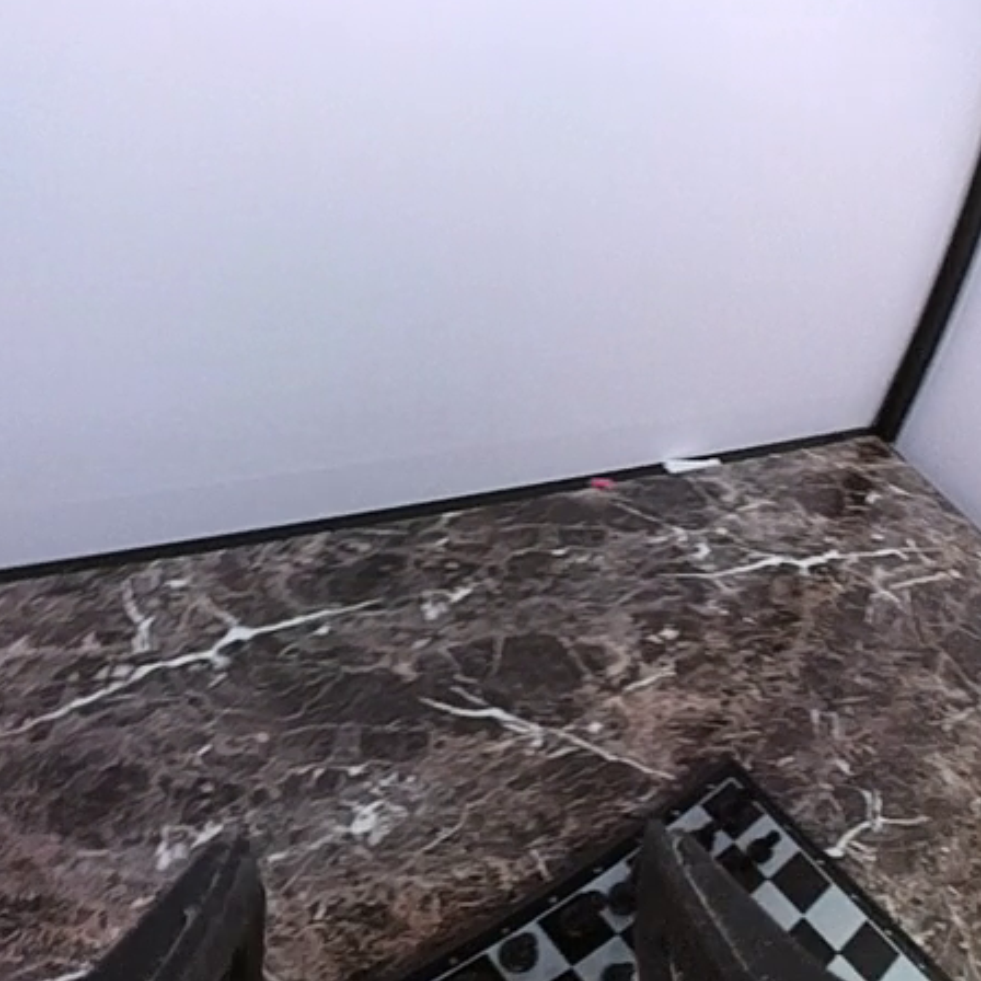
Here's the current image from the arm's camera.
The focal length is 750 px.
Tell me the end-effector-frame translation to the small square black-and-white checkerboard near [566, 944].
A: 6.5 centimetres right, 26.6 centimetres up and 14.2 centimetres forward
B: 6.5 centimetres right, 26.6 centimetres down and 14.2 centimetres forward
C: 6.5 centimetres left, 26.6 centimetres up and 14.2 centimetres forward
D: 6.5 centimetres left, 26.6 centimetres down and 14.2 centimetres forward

B

